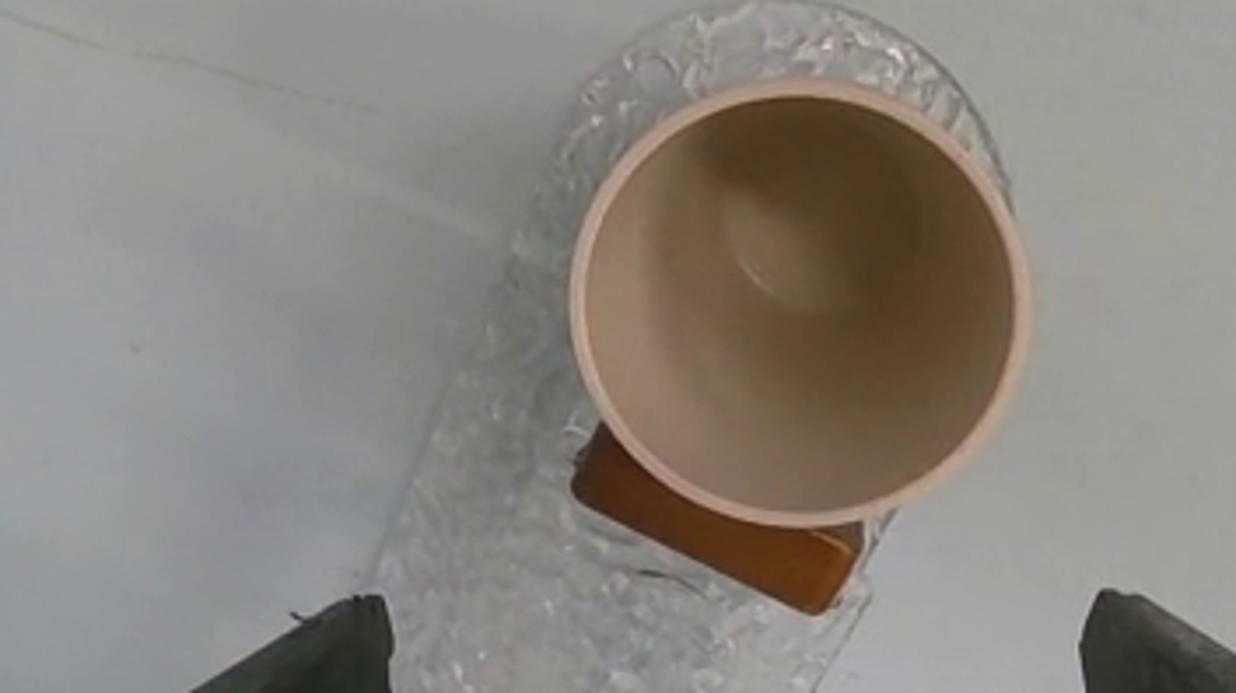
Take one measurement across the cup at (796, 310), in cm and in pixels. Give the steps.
True size: about 7.6 cm
Opposite edges: (584, 326), (1024, 294)
Apparent size = sqrt((1024 - 584)^2 + (326 - 294)^2) = 441 px
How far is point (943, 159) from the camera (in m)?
0.232
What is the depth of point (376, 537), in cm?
37.5
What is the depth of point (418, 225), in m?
0.346
